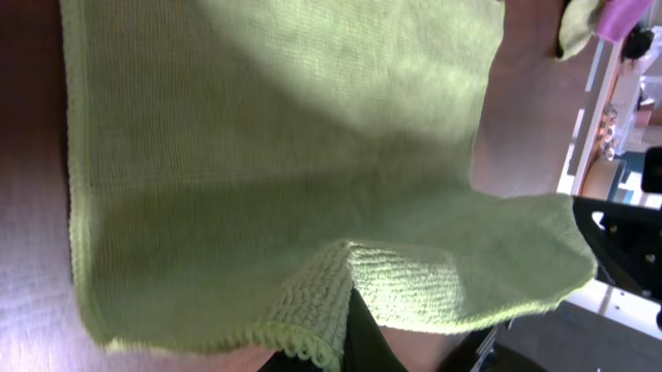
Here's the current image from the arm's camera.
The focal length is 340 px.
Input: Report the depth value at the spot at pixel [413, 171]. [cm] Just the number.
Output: 24.1
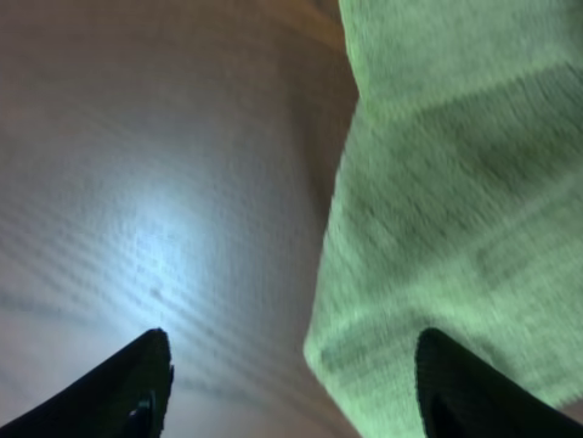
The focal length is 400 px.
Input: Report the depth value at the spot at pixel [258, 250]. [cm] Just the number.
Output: 19.8
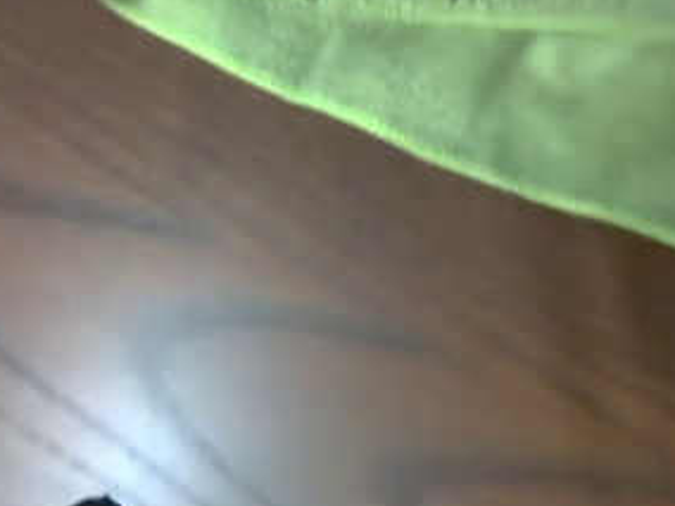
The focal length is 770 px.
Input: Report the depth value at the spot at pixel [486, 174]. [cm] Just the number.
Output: 24.3
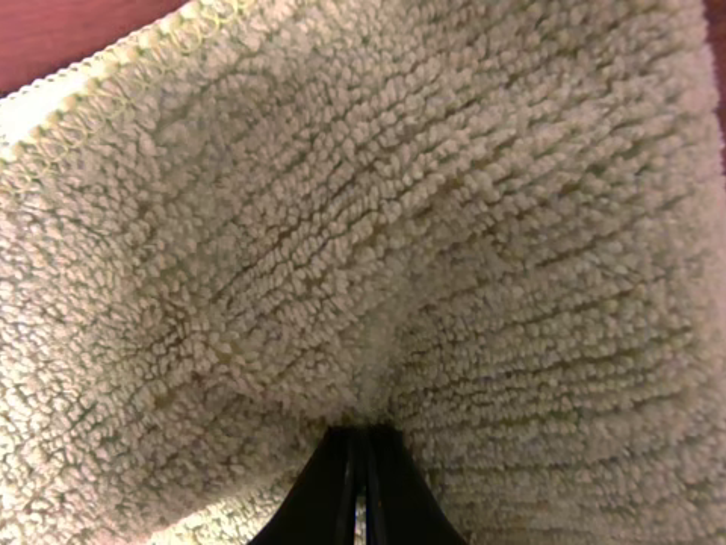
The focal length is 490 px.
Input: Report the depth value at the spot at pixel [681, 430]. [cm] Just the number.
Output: 7.7
